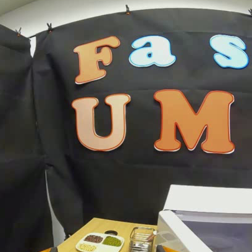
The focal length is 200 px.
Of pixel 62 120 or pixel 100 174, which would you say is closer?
pixel 100 174

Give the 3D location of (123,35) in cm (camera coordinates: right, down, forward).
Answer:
(0.0, -60.9, 104.4)

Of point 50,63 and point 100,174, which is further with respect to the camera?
point 50,63

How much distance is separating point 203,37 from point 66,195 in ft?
4.255

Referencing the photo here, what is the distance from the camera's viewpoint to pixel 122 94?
0.980 meters

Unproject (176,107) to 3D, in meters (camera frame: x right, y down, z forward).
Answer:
(0.234, -0.102, 0.892)

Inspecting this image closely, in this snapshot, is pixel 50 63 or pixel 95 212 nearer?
pixel 95 212

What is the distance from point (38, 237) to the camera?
2.885 feet

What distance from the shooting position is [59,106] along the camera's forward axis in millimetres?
1138

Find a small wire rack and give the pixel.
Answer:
(140,244)

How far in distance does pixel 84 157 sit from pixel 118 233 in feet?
1.616

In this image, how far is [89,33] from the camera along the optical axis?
110.8 cm

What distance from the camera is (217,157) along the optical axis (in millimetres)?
821

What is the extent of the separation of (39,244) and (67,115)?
2.897 feet

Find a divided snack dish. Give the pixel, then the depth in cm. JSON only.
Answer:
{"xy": [98, 244], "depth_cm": 59.7}

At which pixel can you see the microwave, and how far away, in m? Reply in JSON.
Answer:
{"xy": [240, 231], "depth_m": 0.506}

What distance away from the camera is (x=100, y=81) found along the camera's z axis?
3.370ft

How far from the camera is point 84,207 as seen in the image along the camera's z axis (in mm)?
1098

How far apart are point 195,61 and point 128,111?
448 mm

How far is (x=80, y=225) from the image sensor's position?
1.072m
